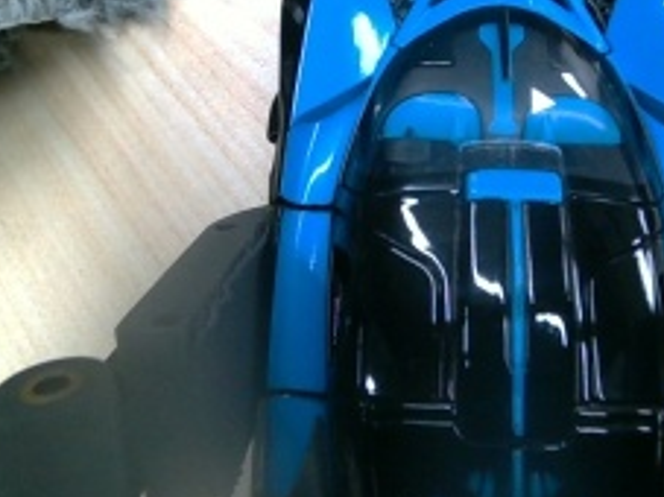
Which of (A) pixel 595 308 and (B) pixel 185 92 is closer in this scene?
(A) pixel 595 308

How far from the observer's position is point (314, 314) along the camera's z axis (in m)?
0.079

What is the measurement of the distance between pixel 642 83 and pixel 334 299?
47 millimetres

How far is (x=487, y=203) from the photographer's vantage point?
0.075 metres

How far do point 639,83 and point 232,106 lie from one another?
0.247ft

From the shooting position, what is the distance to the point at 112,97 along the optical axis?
0.420 feet

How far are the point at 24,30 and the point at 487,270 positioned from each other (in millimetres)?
110

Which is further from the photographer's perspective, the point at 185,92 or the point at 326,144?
the point at 185,92

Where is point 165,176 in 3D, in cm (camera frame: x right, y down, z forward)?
(-3.0, -1.3, 12.2)

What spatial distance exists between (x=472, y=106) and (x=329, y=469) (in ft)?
0.154

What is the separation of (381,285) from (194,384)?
0.025 meters

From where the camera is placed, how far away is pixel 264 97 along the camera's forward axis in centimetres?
12.2

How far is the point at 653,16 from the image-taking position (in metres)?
0.074

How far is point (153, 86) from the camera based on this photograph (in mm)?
127

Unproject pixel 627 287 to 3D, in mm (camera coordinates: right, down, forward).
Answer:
(36, 5, 72)

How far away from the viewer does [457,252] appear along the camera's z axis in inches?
2.96

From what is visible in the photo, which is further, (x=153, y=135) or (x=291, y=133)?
(x=153, y=135)

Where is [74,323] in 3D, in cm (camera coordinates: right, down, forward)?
(-4.4, 1.3, 11.9)

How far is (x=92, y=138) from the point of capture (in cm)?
12.7

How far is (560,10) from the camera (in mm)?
76

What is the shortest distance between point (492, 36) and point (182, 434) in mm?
58
